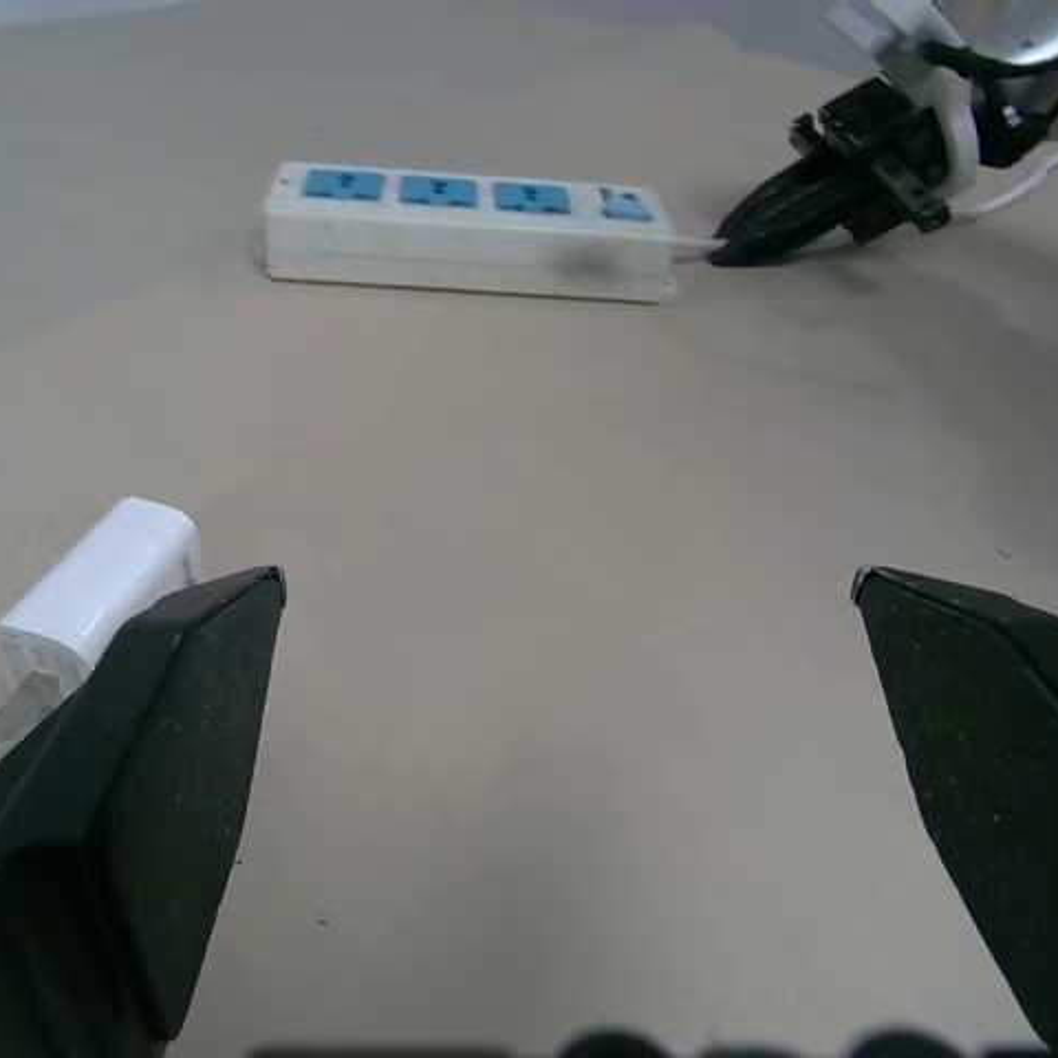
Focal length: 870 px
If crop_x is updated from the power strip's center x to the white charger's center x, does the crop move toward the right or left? left
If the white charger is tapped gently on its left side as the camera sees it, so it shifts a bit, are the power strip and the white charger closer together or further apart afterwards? closer together
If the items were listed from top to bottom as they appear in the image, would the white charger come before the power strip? no
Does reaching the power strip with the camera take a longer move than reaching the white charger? yes
